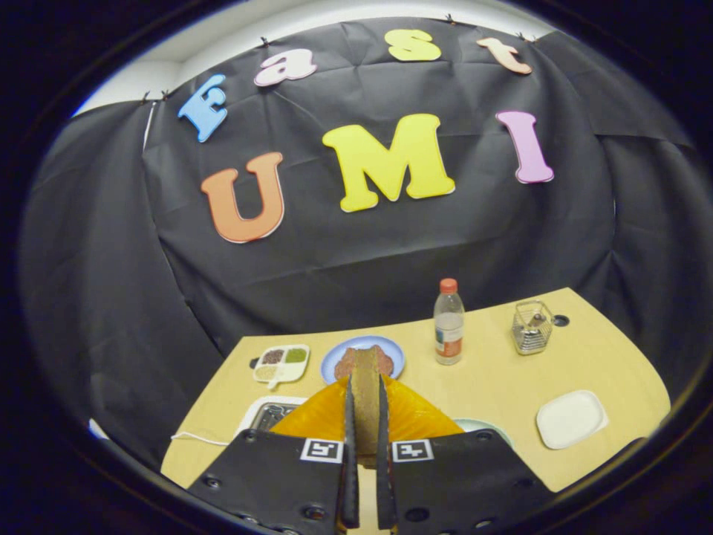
What's the depth of point (346, 167) in this frame?
683 mm.
How far is point (408, 224) located from point (545, 177)?
555 mm.
How far is point (545, 177) from me, looking through this camera?
575 mm.
